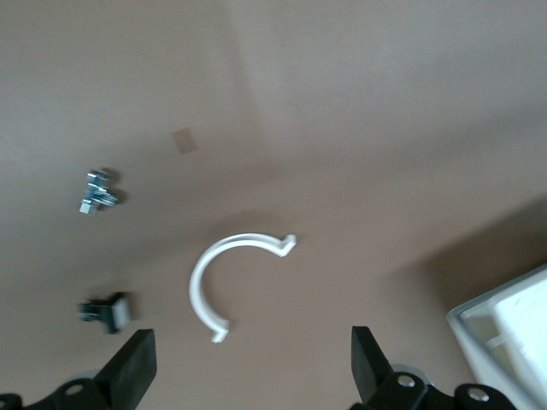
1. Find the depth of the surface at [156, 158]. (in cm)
Maybe 42.6 cm.
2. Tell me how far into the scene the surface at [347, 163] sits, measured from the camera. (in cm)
Roughly 44.5 cm from the viewpoint.
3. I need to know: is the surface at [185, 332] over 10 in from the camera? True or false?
True
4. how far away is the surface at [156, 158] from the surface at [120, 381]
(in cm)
They're about 34.7 cm apart.
